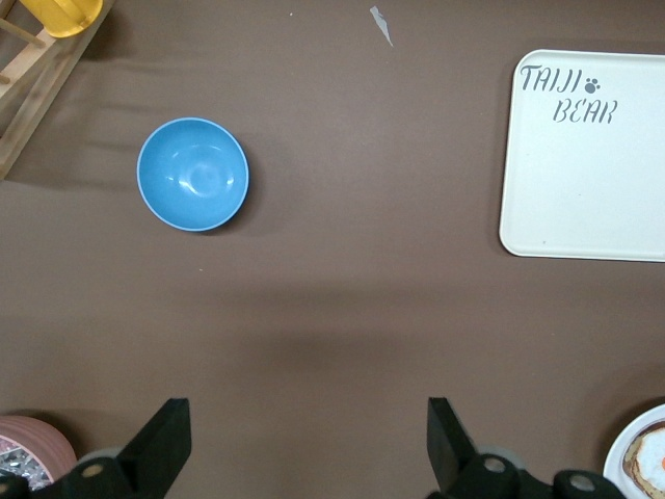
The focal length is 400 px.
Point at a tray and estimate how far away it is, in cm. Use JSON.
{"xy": [585, 179], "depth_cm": 53.9}
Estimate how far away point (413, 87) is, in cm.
52.3
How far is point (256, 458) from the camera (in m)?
0.588
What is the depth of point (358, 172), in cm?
53.6
